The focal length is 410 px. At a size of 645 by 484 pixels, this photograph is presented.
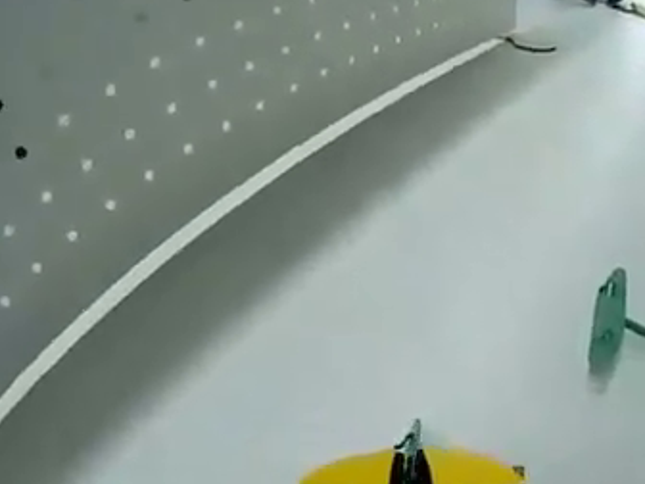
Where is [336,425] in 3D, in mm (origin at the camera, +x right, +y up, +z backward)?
(3, -67, -139)

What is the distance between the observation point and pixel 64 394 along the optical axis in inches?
6.82

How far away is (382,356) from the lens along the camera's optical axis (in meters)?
0.155

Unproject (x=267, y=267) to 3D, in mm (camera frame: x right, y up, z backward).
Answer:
(-28, -13, -203)

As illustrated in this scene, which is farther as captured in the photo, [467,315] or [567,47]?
[567,47]

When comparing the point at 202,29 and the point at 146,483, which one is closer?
the point at 146,483

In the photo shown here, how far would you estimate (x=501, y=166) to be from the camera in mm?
225

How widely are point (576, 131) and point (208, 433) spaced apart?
289 millimetres

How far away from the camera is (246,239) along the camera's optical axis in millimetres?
223

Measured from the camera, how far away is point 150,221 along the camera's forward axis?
0.694 feet

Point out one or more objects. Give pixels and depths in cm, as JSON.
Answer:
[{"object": "white desk", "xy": [411, 269], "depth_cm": 18.3}, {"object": "loose green hook", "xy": [617, 325], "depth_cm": 11.8}]

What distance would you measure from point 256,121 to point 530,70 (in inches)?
10.41

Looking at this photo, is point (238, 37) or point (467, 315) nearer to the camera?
point (467, 315)

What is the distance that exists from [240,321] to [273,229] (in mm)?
60

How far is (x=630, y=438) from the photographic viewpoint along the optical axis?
0.102m

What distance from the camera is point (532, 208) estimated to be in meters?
0.194

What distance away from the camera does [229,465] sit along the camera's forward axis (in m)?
0.135

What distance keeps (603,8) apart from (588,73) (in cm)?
40.7
